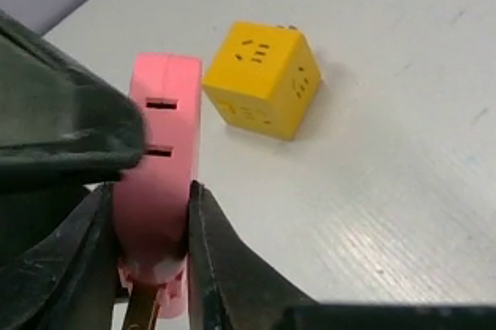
When rendering a z-buffer whose values increase with distance from the camera, which has the larger value, the yellow cube at (261, 78) or the adapter?
Answer:
the yellow cube
Does a band rising from the image's bottom edge touch the adapter before it touches the yellow cube at (261, 78)?
Answer:
yes
Say the adapter is blown leftward. Does it drift toward the edge or the middle of the image?
Answer:
the edge
Moving from the yellow cube at (261, 78) to the adapter, does the horizontal pixel coordinate increase?
Answer:
no
